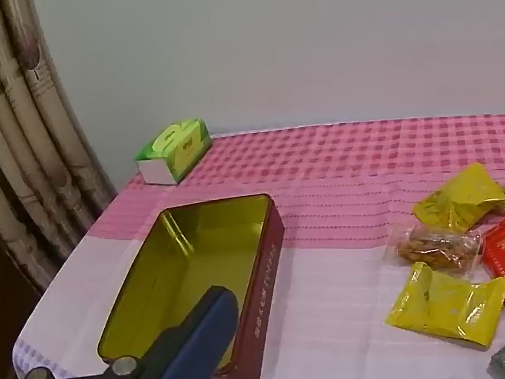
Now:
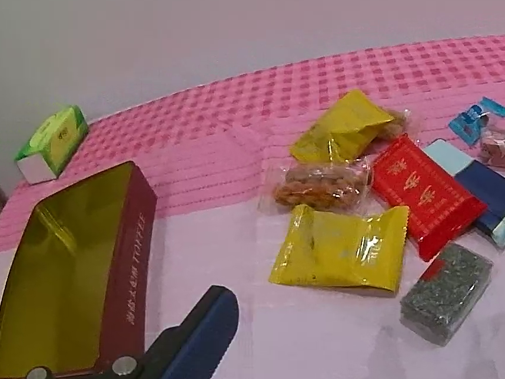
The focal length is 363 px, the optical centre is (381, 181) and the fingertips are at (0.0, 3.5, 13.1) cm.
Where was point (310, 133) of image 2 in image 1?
[434, 197]
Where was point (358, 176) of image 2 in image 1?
[472, 246]
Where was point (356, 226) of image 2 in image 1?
[466, 290]
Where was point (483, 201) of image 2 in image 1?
out of view
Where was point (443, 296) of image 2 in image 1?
out of view
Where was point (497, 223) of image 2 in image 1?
out of view
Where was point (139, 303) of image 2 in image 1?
[264, 321]
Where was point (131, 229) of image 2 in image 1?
[265, 256]
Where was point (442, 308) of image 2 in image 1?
out of view
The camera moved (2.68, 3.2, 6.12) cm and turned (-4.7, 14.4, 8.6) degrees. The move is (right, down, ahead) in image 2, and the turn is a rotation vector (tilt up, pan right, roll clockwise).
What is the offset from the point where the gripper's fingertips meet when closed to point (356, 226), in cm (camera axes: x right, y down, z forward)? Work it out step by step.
In image 1: (466, 290)
Lens distortion: too large to triangulate
Depth by eye ≈ 27.1 cm
Right of the camera = (x - centre x) · depth / focal length = (356 - 381) · 27.1 / 363 = -1.9 cm
Down from the camera = (y - centre y) · depth / focal length = (226 - 181) · 27.1 / 363 = 3.4 cm
Offset = (right, down, depth) - fingertips = (-1.9, 3.4, 27.1) - (0.0, 3.5, 13.1) = (-1.9, -0.1, 14.0) cm
Would the fingertips close on that exact spot? no
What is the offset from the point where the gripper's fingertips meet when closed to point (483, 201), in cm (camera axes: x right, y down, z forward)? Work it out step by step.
In image 1: out of view, so can't triangulate
Depth by eye ≈ 28.1 cm
Right of the camera ≈ 8.1 cm
Down from the camera ≈ 1.6 cm
Offset = (right, down, depth) - fingertips = (8.1, 1.6, 28.1) - (0.0, 3.5, 13.1) = (8.1, -1.9, 15.0) cm
Would the fingertips close on that exact spot? no
